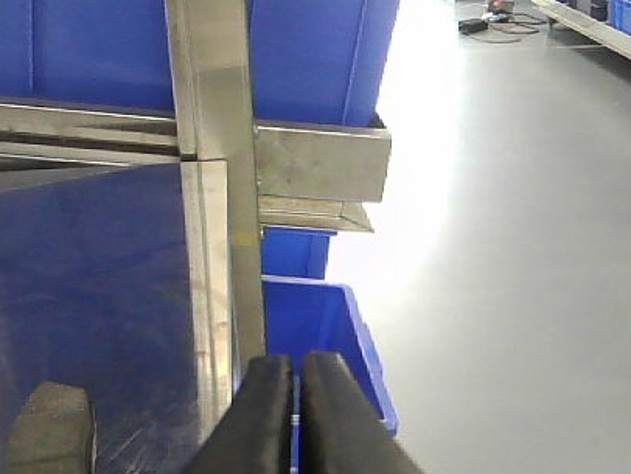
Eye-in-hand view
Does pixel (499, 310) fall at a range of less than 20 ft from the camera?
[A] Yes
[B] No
A
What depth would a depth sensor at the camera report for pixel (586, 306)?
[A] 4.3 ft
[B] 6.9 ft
B
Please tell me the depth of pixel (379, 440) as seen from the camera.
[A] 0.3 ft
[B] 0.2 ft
A
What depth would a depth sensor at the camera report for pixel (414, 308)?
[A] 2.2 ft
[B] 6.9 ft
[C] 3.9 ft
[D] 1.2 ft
B
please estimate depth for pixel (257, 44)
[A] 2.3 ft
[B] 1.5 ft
A
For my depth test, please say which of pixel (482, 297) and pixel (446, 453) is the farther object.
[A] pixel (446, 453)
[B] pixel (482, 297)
B
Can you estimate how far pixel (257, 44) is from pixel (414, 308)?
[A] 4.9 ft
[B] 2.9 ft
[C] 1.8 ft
A
